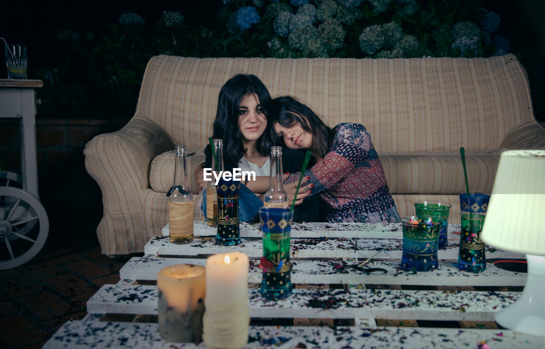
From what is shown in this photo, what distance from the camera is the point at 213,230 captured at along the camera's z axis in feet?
3.62

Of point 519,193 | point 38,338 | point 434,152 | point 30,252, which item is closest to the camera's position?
point 519,193

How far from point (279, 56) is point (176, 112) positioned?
770 mm

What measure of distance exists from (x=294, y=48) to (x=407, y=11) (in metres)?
0.78

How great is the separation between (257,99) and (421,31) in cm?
146

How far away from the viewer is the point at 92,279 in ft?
5.67

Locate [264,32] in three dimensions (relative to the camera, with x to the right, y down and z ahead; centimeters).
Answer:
(-5, -96, 283)

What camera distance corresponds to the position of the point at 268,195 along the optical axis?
1.08m

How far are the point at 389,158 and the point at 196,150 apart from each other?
0.98 m

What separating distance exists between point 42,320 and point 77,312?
10 cm

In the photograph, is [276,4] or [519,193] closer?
[519,193]

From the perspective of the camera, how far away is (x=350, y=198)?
1.65 metres

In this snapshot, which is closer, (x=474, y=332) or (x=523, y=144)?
(x=474, y=332)

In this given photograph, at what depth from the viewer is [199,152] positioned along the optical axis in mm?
2127

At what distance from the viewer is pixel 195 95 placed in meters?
2.38

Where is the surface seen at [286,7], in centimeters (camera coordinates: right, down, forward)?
(10, -111, 279)

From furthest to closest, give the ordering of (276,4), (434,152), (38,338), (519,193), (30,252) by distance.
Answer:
(276,4) > (434,152) > (30,252) > (38,338) > (519,193)

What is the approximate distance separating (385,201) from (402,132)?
0.79 meters

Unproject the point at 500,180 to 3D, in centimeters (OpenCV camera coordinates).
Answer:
(34, 1, 62)

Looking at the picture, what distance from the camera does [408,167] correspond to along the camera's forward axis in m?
1.92

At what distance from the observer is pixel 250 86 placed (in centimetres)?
200

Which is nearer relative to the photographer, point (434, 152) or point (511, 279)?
point (511, 279)

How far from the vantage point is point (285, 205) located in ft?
3.23
